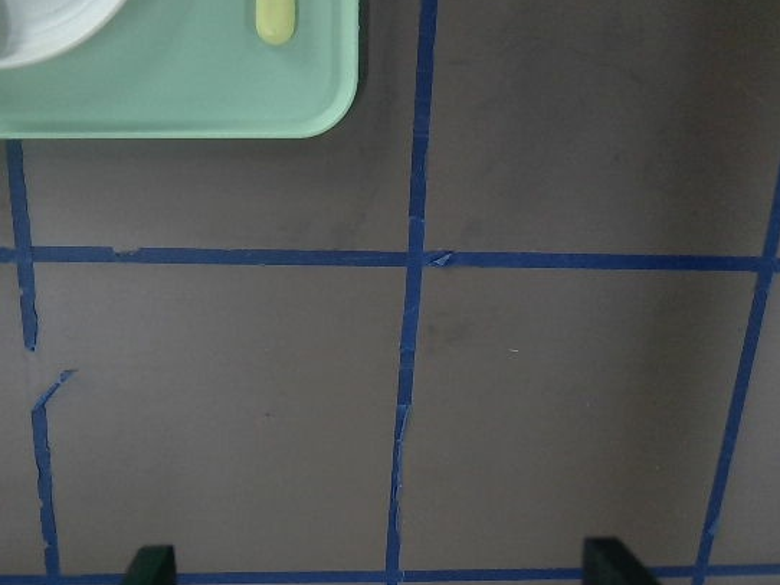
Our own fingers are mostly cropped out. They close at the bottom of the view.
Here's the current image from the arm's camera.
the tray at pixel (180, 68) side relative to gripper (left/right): left
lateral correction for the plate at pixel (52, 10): left
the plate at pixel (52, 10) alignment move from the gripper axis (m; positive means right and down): -0.164, -0.203
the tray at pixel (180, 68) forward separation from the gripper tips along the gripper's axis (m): 0.241
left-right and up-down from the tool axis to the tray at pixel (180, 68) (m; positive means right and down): -0.097, -0.176
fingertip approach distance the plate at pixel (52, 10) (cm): 22.7
